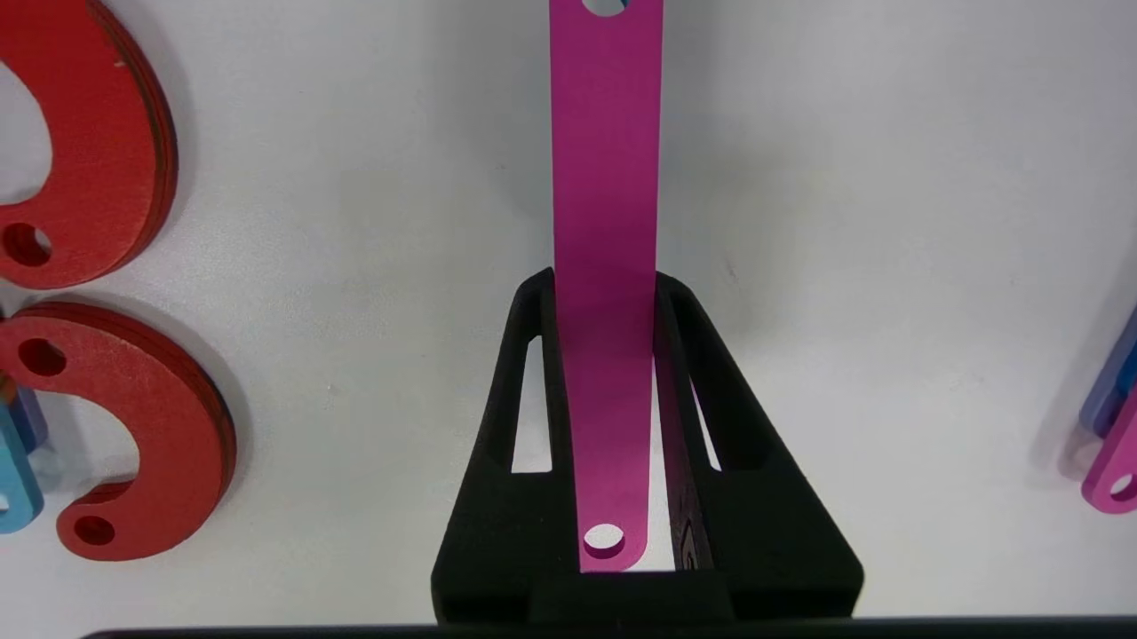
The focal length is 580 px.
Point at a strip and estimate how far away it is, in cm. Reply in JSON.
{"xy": [605, 177], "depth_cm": 10.5}
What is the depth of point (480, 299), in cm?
14.1
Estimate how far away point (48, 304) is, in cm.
13.1
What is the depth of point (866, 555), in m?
0.18
